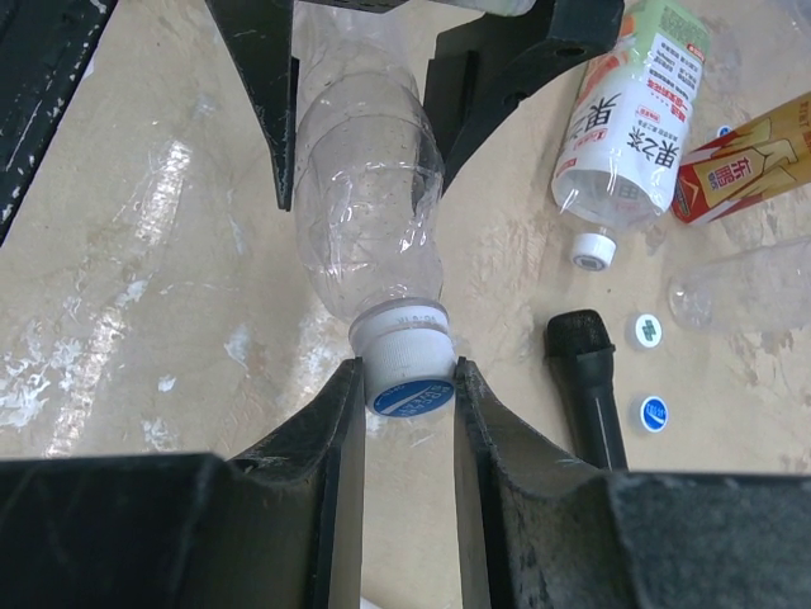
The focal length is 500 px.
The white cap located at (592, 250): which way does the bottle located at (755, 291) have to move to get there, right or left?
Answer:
Left
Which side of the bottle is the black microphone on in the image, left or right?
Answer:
Left
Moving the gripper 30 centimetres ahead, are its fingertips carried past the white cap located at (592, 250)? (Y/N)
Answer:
Y
